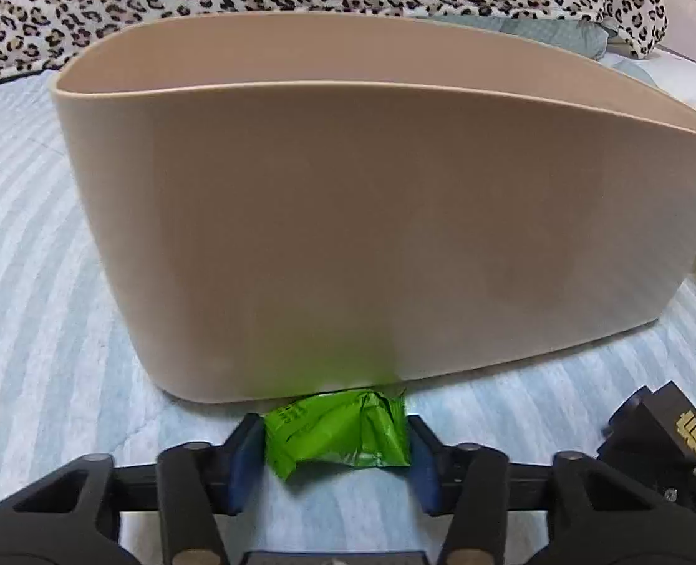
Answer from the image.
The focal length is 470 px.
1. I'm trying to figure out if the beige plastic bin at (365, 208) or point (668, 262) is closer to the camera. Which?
The beige plastic bin at (365, 208).
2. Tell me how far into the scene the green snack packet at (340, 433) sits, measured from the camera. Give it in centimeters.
About 13.5 centimeters.
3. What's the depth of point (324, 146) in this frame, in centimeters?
About 10.0 centimeters.
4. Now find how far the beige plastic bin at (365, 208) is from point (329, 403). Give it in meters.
About 0.067 meters.
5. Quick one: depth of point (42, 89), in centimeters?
About 46.9 centimeters.
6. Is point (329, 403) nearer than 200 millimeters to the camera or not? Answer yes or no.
Yes.
